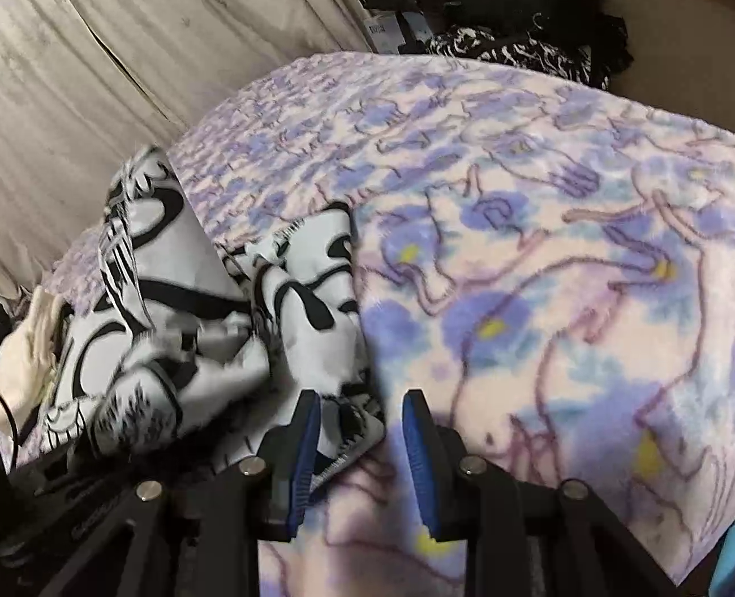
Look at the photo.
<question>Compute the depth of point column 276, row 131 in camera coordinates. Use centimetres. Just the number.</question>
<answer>53.6</answer>
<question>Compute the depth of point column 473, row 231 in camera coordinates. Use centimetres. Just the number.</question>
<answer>20.7</answer>
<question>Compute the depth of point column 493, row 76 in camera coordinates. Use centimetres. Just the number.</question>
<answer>34.6</answer>
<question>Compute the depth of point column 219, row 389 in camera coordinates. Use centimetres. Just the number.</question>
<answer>13.0</answer>
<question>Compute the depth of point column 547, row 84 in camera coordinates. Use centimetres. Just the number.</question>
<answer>29.5</answer>
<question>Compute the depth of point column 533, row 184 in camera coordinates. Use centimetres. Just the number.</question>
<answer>21.0</answer>
